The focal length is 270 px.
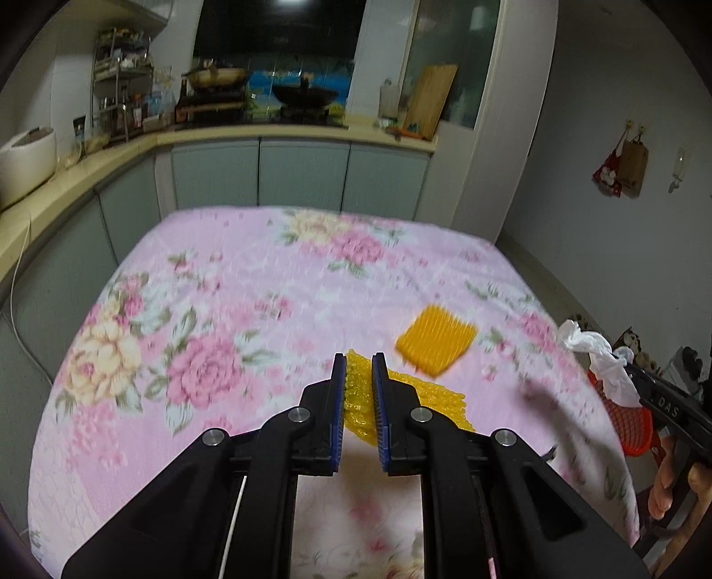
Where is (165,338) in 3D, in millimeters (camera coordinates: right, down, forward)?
(-192, 43, 228)

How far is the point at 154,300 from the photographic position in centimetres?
25.5

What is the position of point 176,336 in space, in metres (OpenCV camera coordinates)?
(-0.181, 0.041, 0.234)

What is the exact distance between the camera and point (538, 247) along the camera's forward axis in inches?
78.35

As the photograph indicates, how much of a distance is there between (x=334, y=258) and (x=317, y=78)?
1.41 m

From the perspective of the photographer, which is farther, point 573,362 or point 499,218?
point 499,218

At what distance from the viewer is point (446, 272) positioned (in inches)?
15.66

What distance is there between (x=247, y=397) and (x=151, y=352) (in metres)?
0.11

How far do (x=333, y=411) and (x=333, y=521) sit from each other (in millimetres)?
141

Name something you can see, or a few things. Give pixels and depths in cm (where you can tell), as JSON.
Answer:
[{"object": "yellow foam net sleeve", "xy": [427, 401]}, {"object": "pink floral tablecloth", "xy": [200, 290], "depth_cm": 28.3}, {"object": "kitchen counter", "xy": [289, 132], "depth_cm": 89.7}]

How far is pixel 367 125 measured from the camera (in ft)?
4.16

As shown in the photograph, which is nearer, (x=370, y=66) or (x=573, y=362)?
(x=573, y=362)

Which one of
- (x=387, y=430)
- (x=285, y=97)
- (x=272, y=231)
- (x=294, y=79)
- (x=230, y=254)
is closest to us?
(x=387, y=430)

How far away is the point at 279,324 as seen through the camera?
0.897 ft

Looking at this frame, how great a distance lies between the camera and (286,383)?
0.737ft

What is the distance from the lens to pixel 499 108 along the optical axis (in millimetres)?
742

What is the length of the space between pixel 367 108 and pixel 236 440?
1.73 meters

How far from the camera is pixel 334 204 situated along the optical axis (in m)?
1.16
